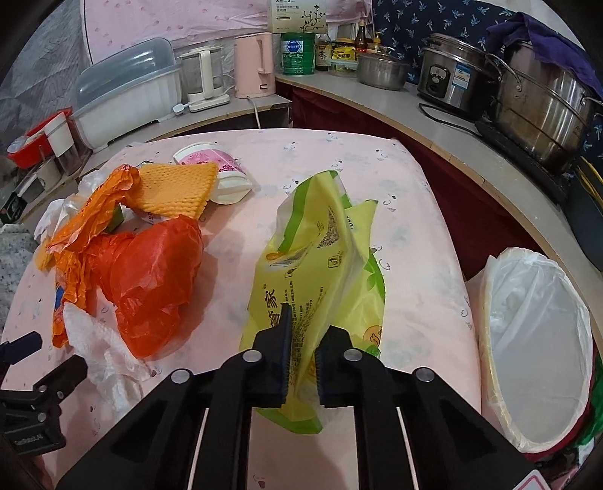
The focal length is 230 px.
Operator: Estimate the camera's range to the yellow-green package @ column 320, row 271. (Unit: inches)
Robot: Its depth is about 4.4 inches.
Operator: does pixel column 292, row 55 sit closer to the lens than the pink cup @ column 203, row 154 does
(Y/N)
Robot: N
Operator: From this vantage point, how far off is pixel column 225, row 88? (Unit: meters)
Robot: That's 0.654 meters.
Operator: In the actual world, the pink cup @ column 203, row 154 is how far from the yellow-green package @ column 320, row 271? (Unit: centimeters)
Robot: roughly 22.0 centimeters
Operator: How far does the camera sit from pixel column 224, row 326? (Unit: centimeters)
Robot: That's 16.8 centimeters.
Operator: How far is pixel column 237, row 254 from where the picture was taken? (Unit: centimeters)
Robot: Looks like 21.2 centimeters.
